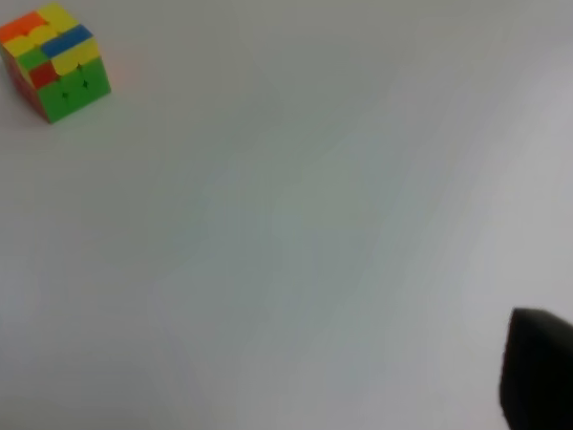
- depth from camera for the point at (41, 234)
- approximately 436 millimetres
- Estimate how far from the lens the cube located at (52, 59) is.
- approximately 463 millimetres
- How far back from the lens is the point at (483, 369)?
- approximately 383 millimetres
